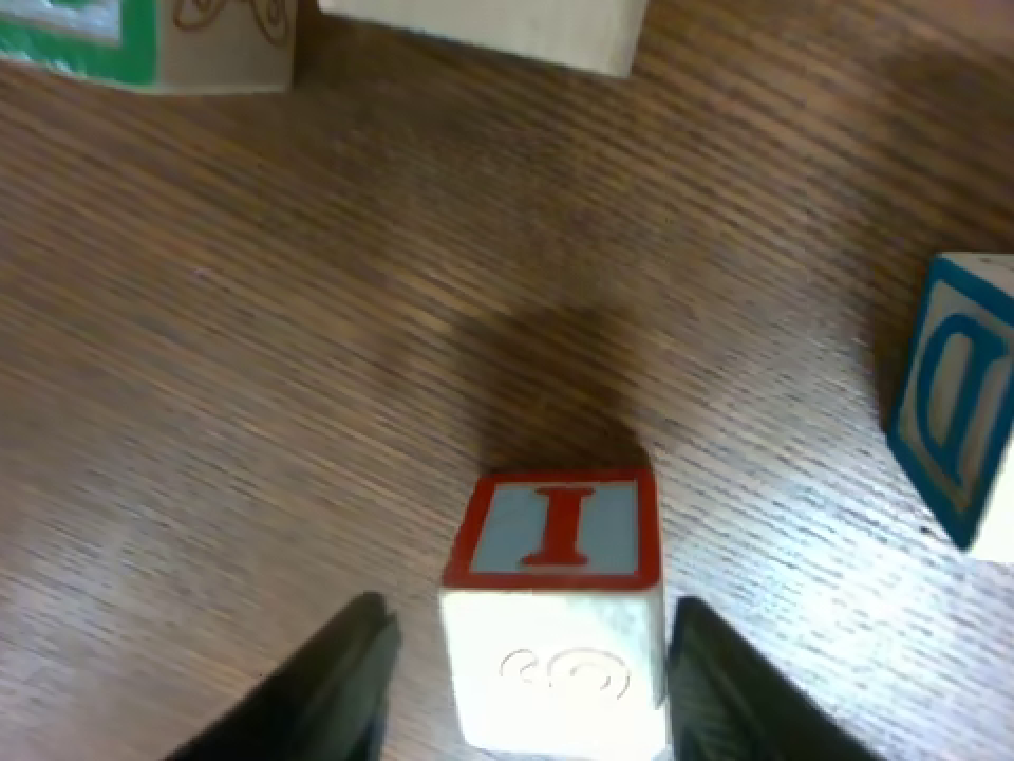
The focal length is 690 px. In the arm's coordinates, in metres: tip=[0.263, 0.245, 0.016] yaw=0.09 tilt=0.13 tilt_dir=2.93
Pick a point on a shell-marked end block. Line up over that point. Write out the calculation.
Shell-marked end block: at (554, 584)
Spot straight below the gripper: (524, 630)
Offset right in the image ≈ 0.004 m
Offset up in the image ≈ 0.011 m
Image right, in the arm's axes = (cos(yaw), sin(yaw)) = (cos(0.09), sin(0.09)) = (0.996, 0.090)
Image up, in the arm's axes = (-sin(yaw), cos(yaw)) = (-0.090, 0.996)
Move = offset right × image right + offset up × image up = 0.004 × (0.996, 0.090) + 0.011 × (-0.090, 0.996) = (0.003, 0.011) m
New position = tip + move = (0.263, 0.245) + (0.003, 0.011) = (0.266, 0.256) m
Length of the move = √(0.003² + 0.011²) = 0.011 m
Lined up to begin with (within 0.02 m)? 0.011 < 0.02, so yes
